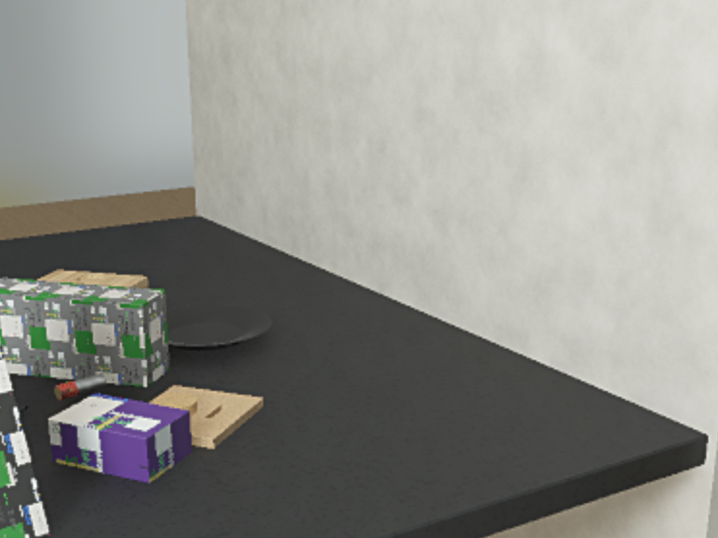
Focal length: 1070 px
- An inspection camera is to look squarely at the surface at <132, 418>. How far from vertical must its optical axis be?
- About 0°.
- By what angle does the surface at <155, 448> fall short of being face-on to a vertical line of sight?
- About 90°.
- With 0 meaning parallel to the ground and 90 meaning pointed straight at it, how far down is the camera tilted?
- About 15°.
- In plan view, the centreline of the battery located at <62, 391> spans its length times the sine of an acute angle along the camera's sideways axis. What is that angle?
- About 47°.
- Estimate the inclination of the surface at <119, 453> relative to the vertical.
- About 0°.
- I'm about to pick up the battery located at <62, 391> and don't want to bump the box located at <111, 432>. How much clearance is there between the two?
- About 9.6 cm.
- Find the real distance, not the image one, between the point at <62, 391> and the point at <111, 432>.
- About 18.9 cm.
